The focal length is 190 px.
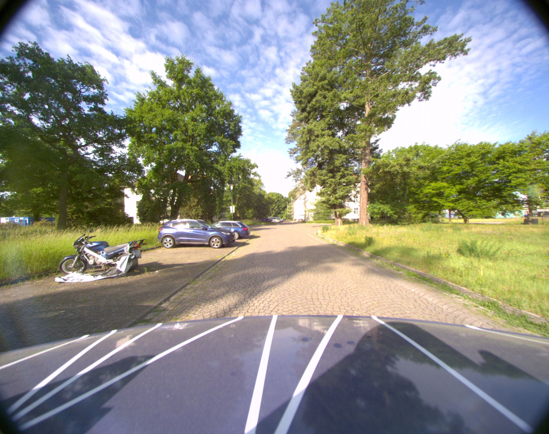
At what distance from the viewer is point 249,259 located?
7917 millimetres

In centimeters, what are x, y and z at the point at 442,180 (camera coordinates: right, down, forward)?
(2270, -524, 2622)

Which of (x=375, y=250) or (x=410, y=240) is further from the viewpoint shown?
(x=410, y=240)

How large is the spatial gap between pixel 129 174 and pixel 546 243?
110ft

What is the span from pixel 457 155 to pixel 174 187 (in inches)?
1486

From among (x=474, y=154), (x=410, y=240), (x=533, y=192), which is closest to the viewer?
(x=410, y=240)

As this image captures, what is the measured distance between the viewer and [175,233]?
10.5 m

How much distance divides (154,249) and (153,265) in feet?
11.6

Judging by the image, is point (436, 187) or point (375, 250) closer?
point (375, 250)

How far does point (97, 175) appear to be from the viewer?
19.7 m

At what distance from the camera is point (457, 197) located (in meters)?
26.5

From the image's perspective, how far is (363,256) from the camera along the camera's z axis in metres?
8.57

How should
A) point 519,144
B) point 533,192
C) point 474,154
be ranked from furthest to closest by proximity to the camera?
point 474,154
point 519,144
point 533,192

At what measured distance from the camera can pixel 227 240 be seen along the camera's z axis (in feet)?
34.7

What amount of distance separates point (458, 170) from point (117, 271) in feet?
107

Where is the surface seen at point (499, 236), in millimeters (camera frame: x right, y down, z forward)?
(13149, 1011, 11295)

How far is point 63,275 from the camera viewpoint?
5445 mm

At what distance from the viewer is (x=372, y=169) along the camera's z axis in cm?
1829

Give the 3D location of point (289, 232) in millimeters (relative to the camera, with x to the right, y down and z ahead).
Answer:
(1606, 1484, 21564)

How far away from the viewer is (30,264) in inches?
220

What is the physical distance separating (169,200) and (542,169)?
42.2 m

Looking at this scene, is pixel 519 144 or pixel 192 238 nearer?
pixel 192 238

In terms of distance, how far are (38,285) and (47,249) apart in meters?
1.54
